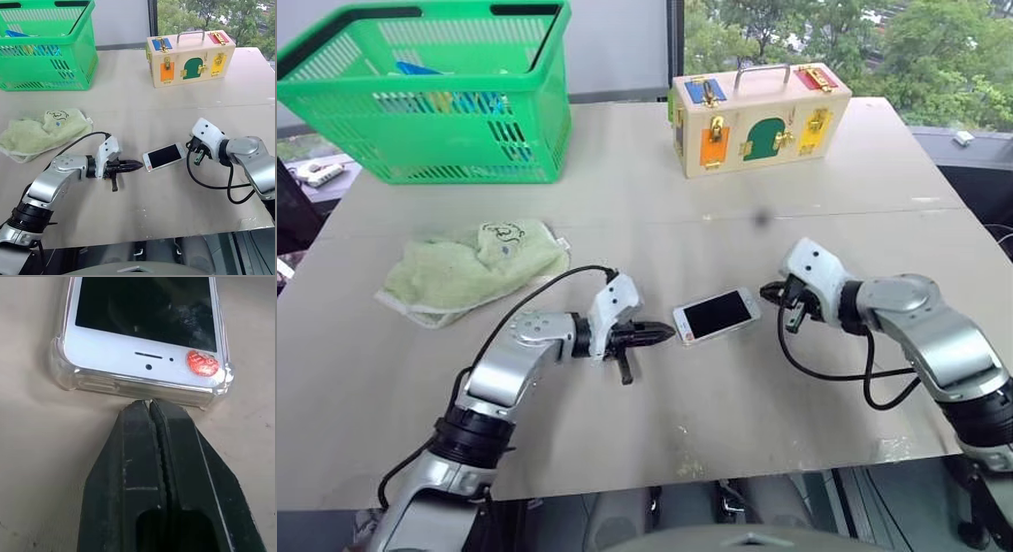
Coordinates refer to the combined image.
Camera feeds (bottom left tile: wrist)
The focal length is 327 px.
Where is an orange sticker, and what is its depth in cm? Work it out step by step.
Location: (202, 363)
Opposite edges: (187, 359), (218, 370)
Size in pixels = √((218 − 187)² + (370 − 359)²) = 33 px
Actual size ≈ 1.1 cm
Depth = focal length × actual size ÷ size in pixels = 327 × 1.1 ÷ 33 = 10.9 cm
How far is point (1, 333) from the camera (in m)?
0.108
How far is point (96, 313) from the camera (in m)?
0.110
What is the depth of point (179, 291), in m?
0.124
